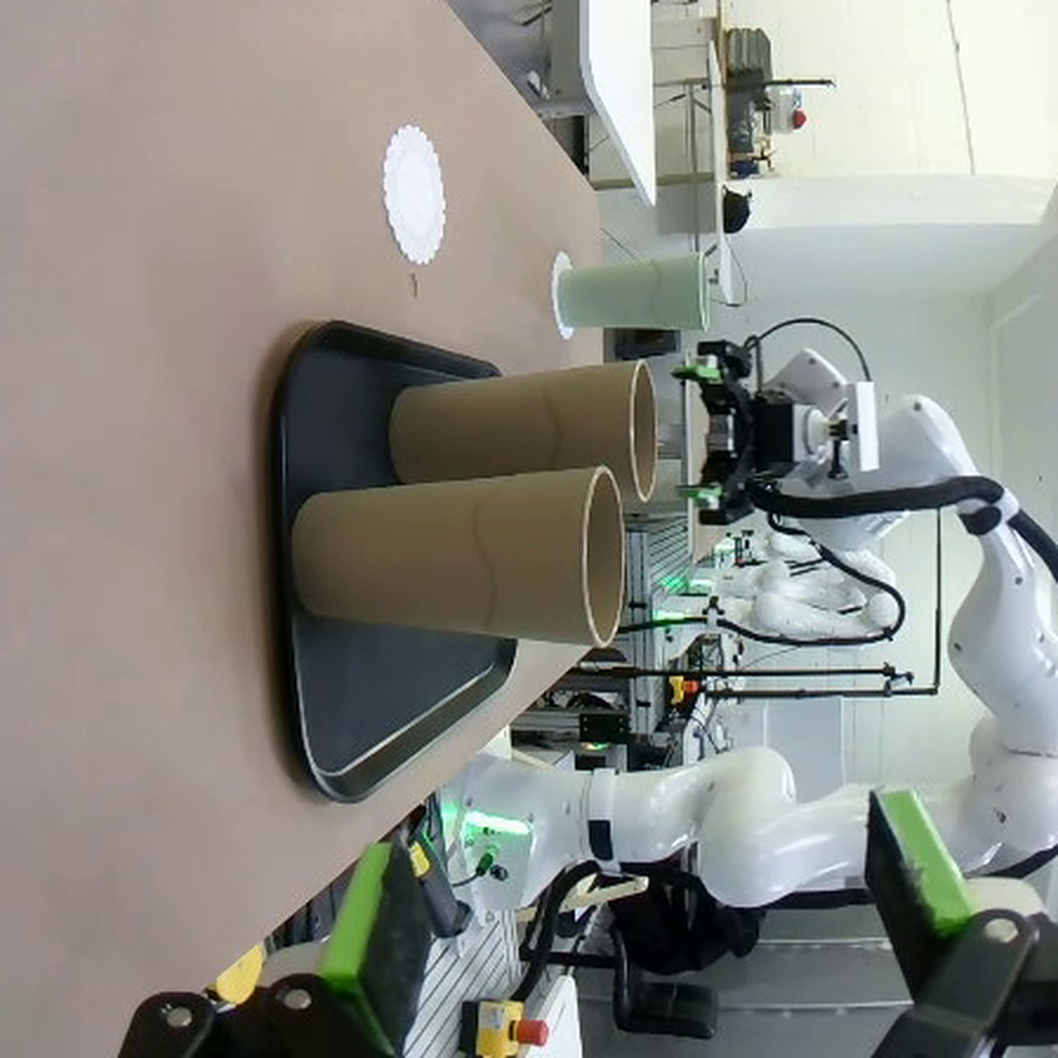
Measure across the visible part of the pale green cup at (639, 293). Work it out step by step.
Physical size: about 7.8 cm
Opposite edges: (636, 259), (643, 329)
Size in the image = sqrt((643 - 636)^2 + (329 - 259)^2) = 70 px
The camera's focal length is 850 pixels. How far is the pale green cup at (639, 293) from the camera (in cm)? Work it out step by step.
Depth = focal length * physical size / size in the image = 850 * 7.8 / 70 = 94.7 cm
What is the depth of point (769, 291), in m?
4.625
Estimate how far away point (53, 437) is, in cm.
24.7
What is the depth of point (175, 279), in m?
0.309
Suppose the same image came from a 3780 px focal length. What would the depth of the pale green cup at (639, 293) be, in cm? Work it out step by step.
Depth = focal length * physical size / size in the image = 3780 * 7.8 / 70 = 421.2 cm
